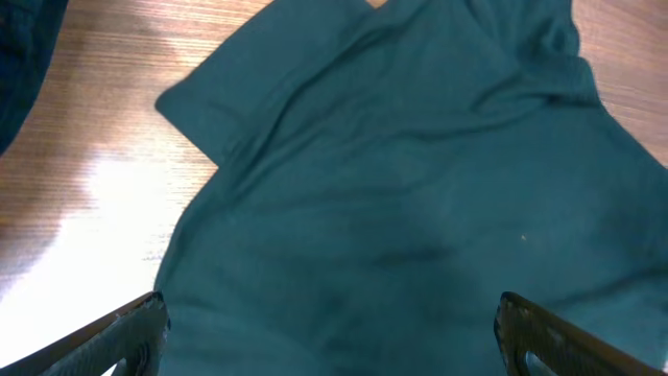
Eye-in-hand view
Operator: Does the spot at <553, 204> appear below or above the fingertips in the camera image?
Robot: above
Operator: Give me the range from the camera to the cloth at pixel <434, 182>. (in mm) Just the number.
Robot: 318
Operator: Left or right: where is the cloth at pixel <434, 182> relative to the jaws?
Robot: right
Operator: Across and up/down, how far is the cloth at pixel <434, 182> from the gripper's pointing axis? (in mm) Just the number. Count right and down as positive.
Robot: 94, 62
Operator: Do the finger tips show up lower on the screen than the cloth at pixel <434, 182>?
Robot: yes
